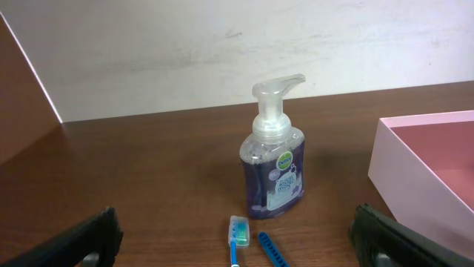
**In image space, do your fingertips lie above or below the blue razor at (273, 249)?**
above

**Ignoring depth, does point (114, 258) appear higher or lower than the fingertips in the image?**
lower

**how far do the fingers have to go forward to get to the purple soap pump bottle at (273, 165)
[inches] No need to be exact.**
approx. 6 inches

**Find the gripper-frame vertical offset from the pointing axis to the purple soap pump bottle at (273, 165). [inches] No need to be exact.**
down 3 inches

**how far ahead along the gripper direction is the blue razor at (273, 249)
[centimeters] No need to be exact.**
approx. 11 centimeters

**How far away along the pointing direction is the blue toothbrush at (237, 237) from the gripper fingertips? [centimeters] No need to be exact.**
approx. 12 centimeters

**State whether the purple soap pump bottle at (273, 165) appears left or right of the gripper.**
right

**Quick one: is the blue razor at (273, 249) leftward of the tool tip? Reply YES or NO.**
NO

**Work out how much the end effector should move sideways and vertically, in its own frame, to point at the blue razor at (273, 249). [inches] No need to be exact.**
right 2 inches; down 6 inches

